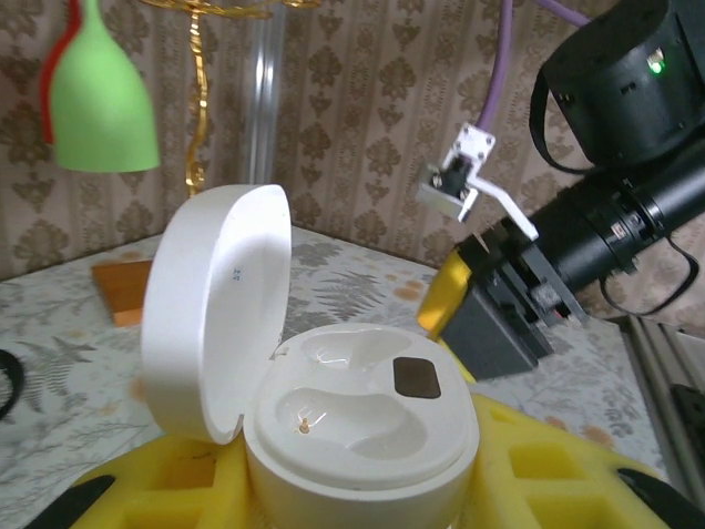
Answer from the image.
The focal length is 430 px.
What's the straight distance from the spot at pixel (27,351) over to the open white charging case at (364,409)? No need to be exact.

446 mm

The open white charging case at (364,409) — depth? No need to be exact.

71 mm

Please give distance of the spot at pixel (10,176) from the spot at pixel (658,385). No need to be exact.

792 mm

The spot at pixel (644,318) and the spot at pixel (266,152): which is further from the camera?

the spot at pixel (266,152)

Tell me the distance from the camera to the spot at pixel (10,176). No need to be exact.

488 mm

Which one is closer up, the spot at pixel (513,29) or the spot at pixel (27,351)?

the spot at pixel (27,351)

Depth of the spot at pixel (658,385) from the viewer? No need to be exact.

507 mm

